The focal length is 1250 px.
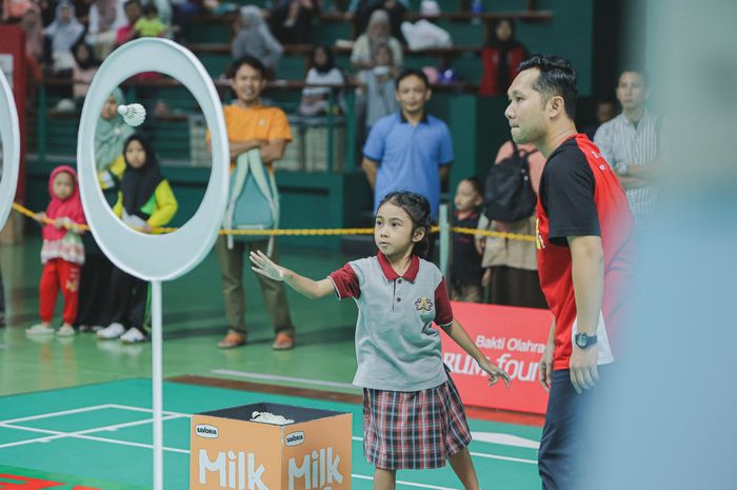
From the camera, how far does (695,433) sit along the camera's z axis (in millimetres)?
1519

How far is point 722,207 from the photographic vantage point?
4.62 feet

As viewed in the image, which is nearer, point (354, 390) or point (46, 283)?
point (354, 390)

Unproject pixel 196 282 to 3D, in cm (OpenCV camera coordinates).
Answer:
(-218, 48, 1587)

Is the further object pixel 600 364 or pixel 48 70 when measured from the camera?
pixel 48 70

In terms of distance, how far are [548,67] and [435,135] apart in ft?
19.8

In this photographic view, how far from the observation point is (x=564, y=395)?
14.4 feet

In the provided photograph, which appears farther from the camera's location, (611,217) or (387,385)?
(387,385)

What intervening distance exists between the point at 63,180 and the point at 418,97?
3.73 m

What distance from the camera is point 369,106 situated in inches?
753

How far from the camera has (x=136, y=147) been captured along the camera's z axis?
37.9 ft

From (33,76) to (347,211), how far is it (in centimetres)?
634

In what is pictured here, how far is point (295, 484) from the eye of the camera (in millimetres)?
5461

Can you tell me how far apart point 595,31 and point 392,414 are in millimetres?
11165

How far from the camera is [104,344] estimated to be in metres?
11.5

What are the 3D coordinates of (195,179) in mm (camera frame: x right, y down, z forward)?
(-2865, -1080, 20719)

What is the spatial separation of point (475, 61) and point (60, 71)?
787cm

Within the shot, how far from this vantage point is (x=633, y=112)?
9164 mm

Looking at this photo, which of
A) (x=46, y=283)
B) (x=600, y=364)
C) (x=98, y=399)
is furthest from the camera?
(x=46, y=283)

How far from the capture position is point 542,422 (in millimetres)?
8617

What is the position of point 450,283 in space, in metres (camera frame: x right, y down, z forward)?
(0.68, 0.33, 10.48)

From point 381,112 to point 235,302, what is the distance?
800cm

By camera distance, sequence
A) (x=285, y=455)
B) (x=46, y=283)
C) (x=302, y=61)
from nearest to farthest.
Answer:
(x=285, y=455) → (x=46, y=283) → (x=302, y=61)
